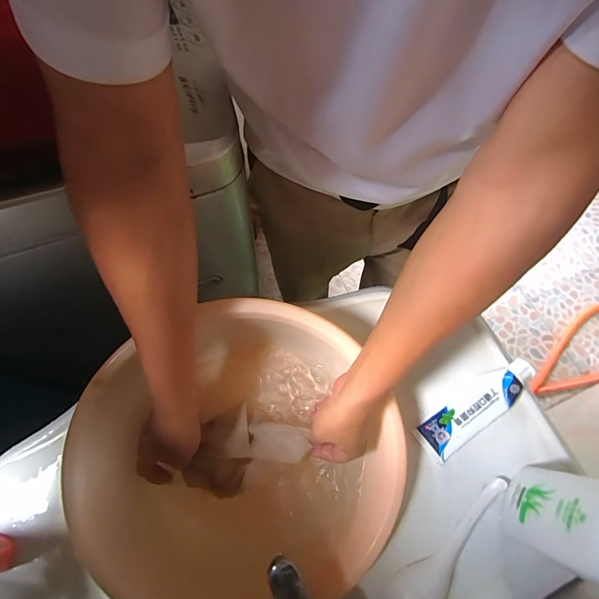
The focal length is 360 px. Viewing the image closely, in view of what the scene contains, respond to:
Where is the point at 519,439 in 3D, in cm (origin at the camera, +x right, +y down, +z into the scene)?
(29.4, 18.7, 47.0)

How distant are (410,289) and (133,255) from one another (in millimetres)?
233

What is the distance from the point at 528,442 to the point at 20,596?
648mm

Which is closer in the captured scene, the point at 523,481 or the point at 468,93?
the point at 468,93

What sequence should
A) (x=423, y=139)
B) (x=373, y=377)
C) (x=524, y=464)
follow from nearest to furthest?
(x=423, y=139), (x=373, y=377), (x=524, y=464)

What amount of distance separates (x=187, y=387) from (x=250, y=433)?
13.5 centimetres

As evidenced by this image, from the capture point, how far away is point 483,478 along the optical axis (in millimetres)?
446

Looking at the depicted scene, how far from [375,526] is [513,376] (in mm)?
259

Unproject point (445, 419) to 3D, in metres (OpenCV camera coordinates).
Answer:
(0.193, 0.159, 0.466)

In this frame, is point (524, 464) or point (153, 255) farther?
point (524, 464)

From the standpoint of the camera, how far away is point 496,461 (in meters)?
0.455

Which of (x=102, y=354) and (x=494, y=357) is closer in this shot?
(x=494, y=357)

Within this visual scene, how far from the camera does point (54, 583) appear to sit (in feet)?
1.313

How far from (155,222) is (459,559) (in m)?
0.501

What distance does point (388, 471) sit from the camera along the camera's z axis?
1.380 ft

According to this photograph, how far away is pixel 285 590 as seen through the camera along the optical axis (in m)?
0.362

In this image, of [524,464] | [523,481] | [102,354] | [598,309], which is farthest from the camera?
[598,309]

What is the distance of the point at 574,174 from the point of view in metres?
0.223

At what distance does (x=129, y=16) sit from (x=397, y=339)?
296mm

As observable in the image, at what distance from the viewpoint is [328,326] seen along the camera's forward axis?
0.414 meters

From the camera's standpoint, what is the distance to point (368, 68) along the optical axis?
0.230 meters

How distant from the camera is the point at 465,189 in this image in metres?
0.272

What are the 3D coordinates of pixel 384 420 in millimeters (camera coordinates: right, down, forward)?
(104, 149, 431)
